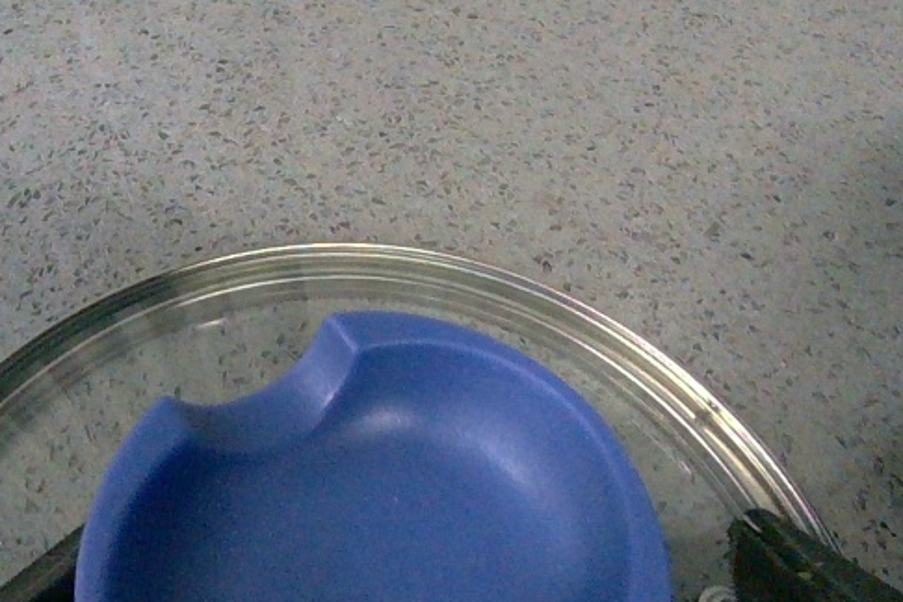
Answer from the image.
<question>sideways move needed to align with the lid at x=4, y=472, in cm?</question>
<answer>left by 7.2</answer>
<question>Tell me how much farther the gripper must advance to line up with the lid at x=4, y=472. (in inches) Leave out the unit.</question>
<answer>1.1</answer>
